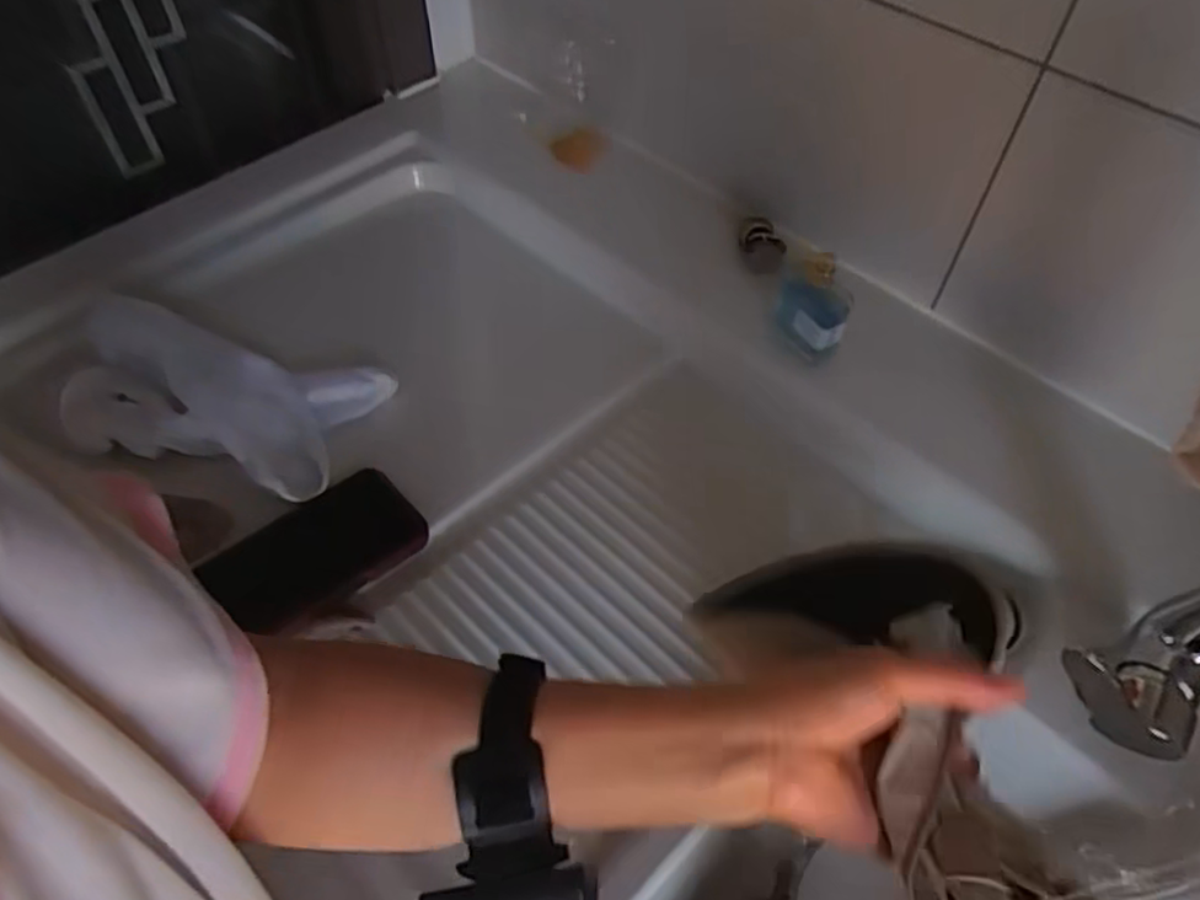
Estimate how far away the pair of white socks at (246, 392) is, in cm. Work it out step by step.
Edge pixels: (92, 311), (390, 398)
True span: about 22.9 cm
Apparent span = sqrt((390 - 92)^2 + (398 - 311)^2) = 310 px
Focal length: about 800 px
Distance from the camera = focal length * true span / apparent span = 800 * 22.9 / 310 = 59.1 cm
